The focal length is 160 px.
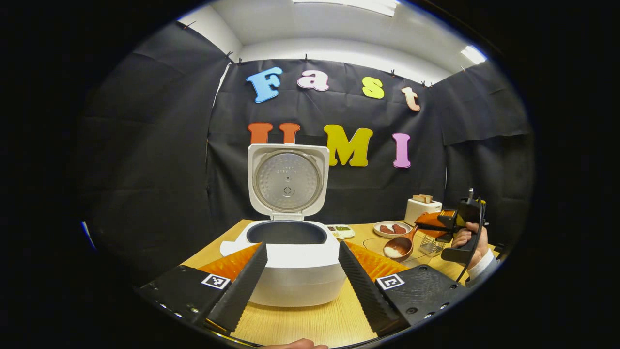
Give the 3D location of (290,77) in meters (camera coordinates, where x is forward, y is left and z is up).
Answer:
(0.852, 0.121, 0.768)

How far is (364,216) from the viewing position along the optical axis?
945mm

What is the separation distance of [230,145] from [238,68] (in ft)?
2.419

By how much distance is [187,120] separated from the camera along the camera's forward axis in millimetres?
587

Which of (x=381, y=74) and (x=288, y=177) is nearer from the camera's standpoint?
(x=288, y=177)

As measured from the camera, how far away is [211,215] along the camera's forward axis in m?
0.799

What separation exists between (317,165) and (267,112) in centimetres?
67.0

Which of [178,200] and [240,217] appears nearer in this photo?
[178,200]

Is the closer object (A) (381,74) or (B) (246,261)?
(B) (246,261)

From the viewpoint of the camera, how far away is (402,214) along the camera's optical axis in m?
0.953

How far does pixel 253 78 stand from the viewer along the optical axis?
0.833m

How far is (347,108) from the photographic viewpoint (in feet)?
2.901

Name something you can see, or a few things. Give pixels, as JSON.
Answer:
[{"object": "wooden spoon", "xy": [399, 245]}]

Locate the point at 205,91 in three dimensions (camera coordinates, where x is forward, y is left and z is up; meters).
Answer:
(0.647, 0.634, 0.595)

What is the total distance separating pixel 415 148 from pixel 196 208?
1.496 meters

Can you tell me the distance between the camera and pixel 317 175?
0.425 m

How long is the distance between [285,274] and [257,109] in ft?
3.190

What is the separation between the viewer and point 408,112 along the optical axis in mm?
898
